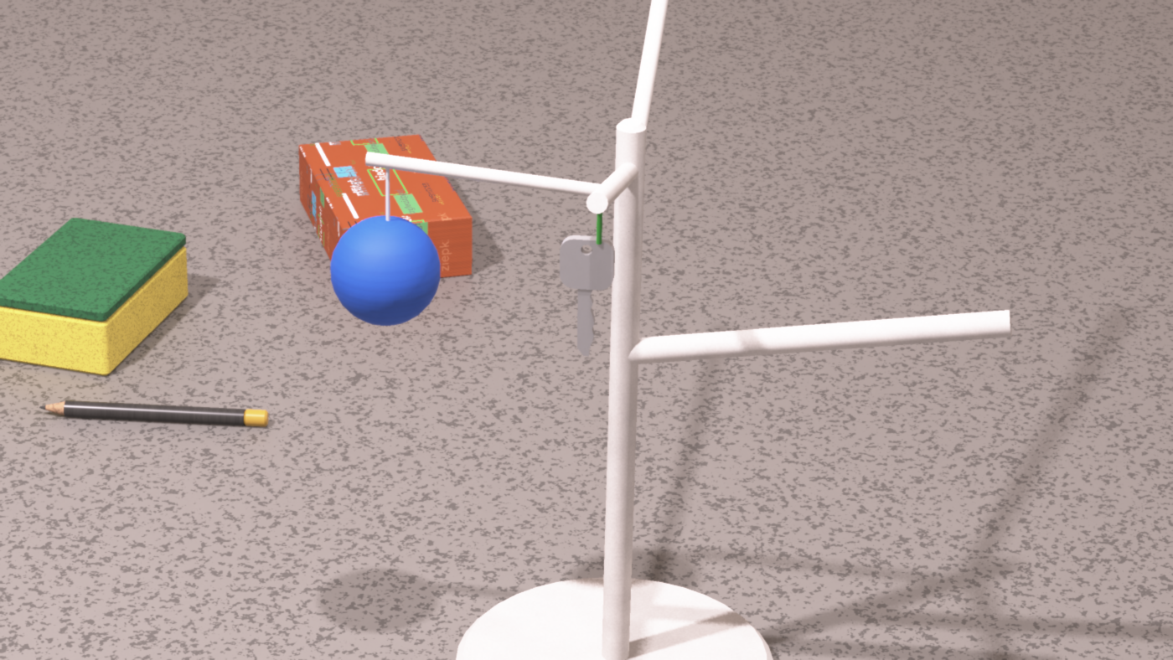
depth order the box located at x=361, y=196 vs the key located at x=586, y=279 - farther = the box
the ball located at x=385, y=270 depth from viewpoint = 114 cm
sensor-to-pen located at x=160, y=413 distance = 142 cm
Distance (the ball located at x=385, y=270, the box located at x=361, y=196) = 46 cm
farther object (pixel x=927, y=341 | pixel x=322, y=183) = pixel x=322, y=183
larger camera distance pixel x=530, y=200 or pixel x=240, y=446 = pixel x=530, y=200
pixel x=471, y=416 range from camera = 143 cm
